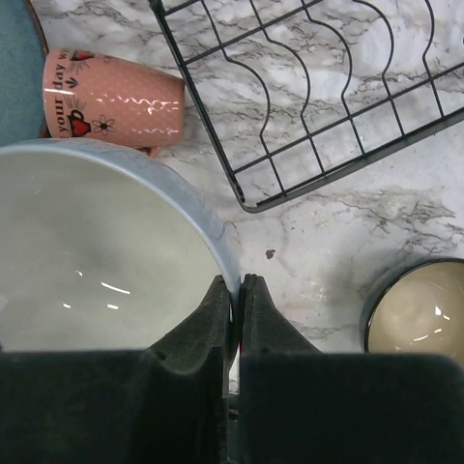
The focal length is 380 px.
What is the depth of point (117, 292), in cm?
18.6
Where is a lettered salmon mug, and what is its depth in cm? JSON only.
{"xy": [115, 101], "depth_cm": 25.2}
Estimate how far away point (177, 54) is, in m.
0.277
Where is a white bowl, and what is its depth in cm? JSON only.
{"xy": [83, 246], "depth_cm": 17.7}
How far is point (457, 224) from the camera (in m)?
0.344
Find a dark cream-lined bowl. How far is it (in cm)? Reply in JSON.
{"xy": [448, 306], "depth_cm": 32.4}
